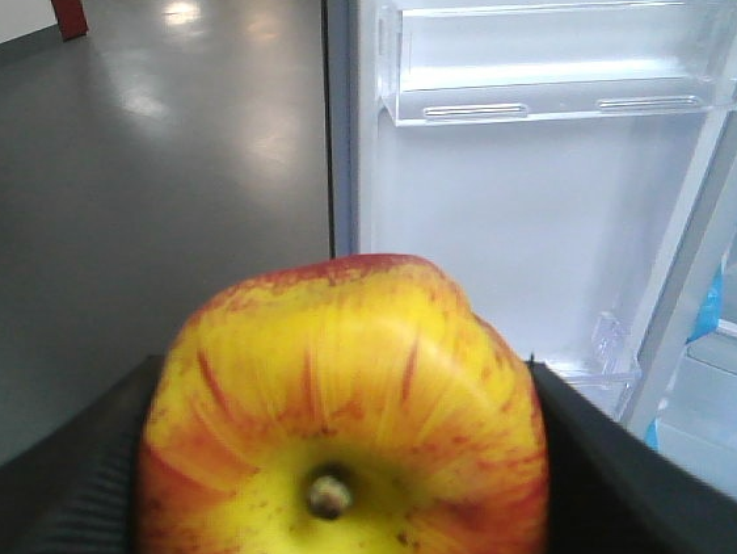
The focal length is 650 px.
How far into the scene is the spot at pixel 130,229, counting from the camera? 222.4 cm
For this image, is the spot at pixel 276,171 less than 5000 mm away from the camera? yep
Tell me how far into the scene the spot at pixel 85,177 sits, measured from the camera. 248.6 cm
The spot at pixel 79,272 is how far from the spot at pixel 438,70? 181.8 cm
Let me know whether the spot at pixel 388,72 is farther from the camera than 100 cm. nope
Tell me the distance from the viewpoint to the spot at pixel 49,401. 167.0 cm
